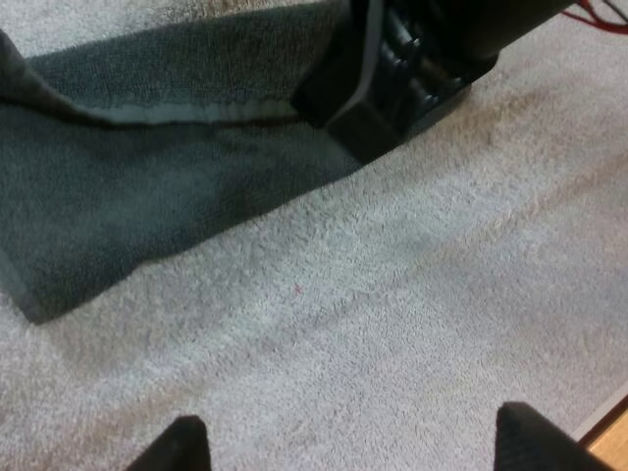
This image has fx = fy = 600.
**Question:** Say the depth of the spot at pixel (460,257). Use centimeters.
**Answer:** approx. 35.4 cm

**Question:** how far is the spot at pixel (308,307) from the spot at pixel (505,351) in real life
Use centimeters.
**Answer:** approx. 12.4 cm

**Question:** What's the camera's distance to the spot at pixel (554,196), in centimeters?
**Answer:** approx. 39.4 cm

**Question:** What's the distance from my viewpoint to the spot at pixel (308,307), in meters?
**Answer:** approx. 0.310 m

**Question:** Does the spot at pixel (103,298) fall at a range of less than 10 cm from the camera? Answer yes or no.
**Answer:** no

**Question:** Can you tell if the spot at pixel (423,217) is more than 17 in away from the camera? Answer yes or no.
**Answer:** no

